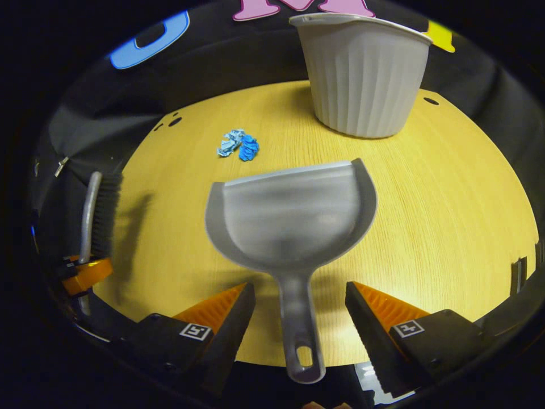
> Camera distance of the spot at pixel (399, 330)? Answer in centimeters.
around 5.1 centimetres
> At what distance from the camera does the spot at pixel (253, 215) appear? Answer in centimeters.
around 23.3 centimetres
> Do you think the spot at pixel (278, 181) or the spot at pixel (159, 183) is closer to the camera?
the spot at pixel (278, 181)
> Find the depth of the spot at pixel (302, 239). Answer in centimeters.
around 20.3 centimetres
